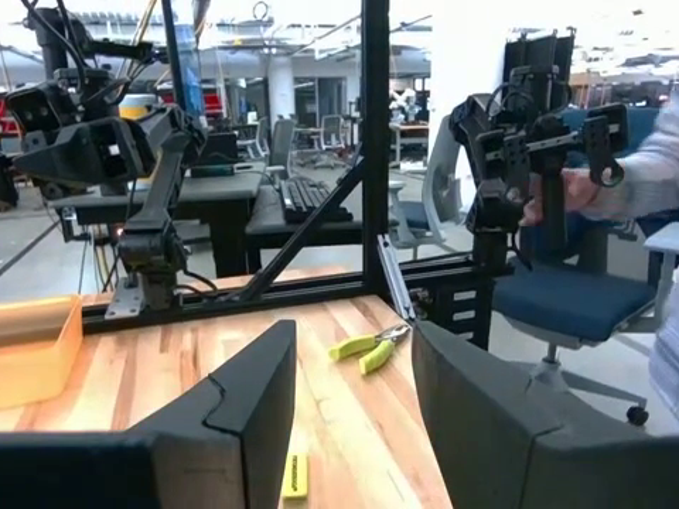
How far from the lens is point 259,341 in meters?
0.091

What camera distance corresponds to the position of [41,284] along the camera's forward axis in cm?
293.1

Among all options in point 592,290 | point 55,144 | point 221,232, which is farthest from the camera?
point 592,290

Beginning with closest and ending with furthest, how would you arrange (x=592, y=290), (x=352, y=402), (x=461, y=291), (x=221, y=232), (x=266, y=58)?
(x=352, y=402), (x=461, y=291), (x=221, y=232), (x=592, y=290), (x=266, y=58)

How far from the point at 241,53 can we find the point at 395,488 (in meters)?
4.414

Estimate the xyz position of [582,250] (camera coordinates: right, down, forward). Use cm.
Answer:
(92.9, -1.3, 181.0)

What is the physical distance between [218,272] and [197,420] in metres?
1.052

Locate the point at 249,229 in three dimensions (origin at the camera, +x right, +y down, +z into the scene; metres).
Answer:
(-0.207, -0.056, 1.042)

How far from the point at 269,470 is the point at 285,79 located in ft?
15.025

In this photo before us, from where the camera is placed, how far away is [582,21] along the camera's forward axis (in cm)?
398.1

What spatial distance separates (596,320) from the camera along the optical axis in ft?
4.519

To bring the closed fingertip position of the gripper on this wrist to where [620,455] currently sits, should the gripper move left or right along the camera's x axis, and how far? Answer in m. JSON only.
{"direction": "right", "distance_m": 0.024}

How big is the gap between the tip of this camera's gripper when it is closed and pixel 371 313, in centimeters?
63.2

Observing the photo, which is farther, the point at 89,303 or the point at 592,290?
the point at 592,290

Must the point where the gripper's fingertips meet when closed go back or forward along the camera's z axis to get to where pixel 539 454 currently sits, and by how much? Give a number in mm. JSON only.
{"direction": "back", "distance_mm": 52}

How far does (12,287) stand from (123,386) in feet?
9.916

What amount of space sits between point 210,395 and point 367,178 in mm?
700

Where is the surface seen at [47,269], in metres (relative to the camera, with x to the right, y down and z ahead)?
(-2.130, 0.108, 3.194)

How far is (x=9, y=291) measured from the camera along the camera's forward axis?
9.206 ft

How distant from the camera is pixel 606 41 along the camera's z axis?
13.276ft

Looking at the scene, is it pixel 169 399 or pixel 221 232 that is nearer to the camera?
pixel 169 399

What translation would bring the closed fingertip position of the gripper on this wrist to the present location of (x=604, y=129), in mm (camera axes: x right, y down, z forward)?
(281, -155, 399)

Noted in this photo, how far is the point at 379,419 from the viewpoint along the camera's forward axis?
48.4 cm

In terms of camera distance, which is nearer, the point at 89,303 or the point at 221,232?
the point at 89,303

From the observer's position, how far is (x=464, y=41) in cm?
373.0

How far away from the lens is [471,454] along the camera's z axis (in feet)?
0.251

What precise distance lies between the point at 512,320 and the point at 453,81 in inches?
108.36
